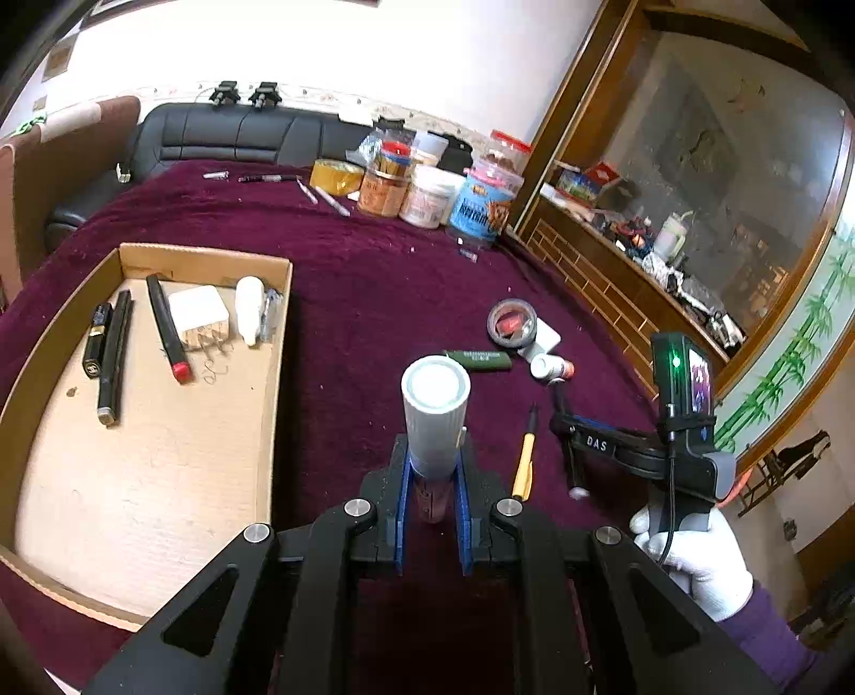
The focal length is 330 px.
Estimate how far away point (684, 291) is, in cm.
84.2
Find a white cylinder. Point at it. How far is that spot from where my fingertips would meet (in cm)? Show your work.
Where the fingertips would meet: at (428, 447), depth ≈ 13.1 cm
White cylinder: at (436, 412), depth ≈ 7.2 cm
Forward = object depth − fingertip depth = 7.2 − 13.1 = -5.9 cm
Right of the fingertips ≈ 0.2 cm
Down from the fingertips ≈ -2.4 cm
Straight-line distance = √(forward² + right² + down²) = √((-5.9)² + 0.2² + (-2.4)²) = 6.4 cm
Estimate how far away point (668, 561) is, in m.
0.15
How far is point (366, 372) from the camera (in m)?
0.27
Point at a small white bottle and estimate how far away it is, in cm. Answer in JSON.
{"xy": [250, 310], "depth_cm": 24.1}
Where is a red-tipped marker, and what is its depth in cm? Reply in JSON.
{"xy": [166, 329], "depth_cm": 19.2}
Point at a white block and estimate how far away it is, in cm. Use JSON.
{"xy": [199, 316], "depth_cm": 20.7}
